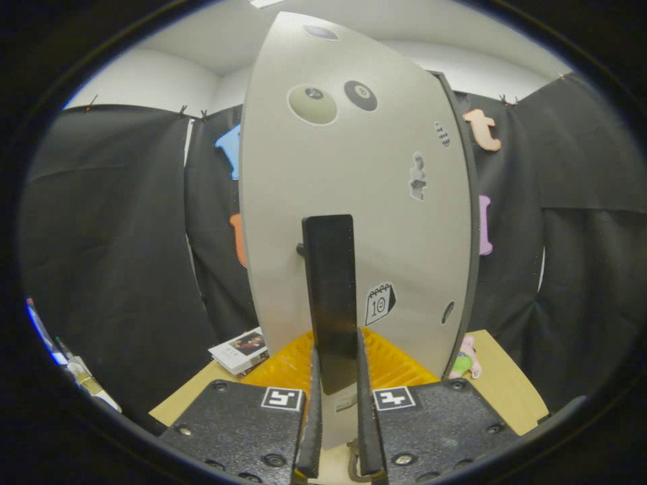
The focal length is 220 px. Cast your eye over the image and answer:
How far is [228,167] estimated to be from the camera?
924 millimetres

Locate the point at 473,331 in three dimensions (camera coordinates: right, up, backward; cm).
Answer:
(66.9, -45.5, -74.6)

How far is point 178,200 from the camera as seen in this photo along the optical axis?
90.0 cm

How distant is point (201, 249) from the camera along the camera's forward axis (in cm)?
95.6

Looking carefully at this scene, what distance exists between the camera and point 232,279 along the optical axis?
936mm

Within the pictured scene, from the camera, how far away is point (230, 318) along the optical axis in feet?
3.147

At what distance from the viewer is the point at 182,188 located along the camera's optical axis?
0.922m

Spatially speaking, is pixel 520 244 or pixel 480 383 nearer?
pixel 480 383

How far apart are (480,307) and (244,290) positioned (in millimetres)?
1102

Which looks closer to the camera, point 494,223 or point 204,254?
point 494,223

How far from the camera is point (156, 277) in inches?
30.54

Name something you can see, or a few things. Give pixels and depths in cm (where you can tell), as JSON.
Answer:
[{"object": "black cloth wall", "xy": [119, 256]}, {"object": "ridged yellow mat", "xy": [288, 367]}, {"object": "booklet", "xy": [240, 350], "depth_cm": 60.4}, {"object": "tall dark handle", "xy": [330, 297]}, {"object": "calendar drawing", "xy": [380, 302]}, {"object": "grey cabinet door", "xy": [356, 202]}]

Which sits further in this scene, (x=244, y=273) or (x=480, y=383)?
(x=244, y=273)

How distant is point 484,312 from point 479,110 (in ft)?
3.717

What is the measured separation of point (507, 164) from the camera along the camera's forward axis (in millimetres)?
666

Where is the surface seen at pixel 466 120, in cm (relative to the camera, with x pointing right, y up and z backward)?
(63.3, 65.2, -69.1)

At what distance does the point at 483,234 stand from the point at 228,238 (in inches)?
43.72

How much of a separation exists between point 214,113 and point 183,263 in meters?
0.951
